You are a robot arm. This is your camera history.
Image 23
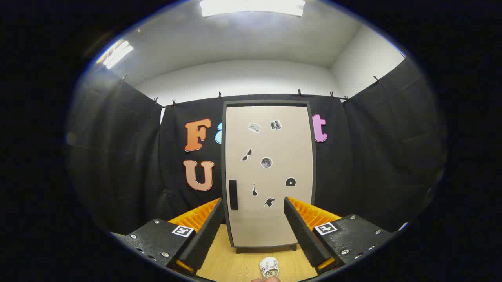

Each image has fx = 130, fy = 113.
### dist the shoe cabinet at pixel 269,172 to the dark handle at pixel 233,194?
16.7 cm

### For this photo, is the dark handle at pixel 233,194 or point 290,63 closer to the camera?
The dark handle at pixel 233,194

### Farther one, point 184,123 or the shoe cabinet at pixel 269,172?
Point 184,123

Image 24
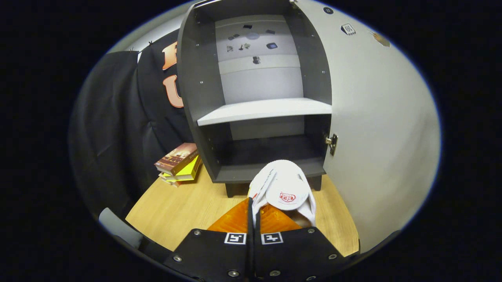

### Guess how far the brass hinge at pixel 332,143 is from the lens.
27.6 cm

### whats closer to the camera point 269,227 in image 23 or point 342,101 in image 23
Point 269,227 in image 23

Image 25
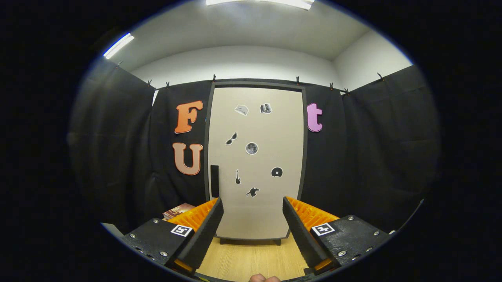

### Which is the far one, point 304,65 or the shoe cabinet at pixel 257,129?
Point 304,65

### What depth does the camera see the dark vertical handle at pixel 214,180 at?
42.3 cm

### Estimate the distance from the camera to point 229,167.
43.9 cm

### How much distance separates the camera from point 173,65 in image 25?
127.7 cm

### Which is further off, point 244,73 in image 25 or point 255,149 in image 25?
Point 244,73 in image 25

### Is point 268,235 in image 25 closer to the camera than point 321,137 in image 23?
Yes

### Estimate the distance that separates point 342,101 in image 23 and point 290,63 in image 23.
114.3 cm

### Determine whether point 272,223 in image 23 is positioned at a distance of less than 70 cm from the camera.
Yes

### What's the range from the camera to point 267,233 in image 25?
44.5 cm

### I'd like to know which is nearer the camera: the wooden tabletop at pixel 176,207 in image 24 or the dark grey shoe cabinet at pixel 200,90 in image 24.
The dark grey shoe cabinet

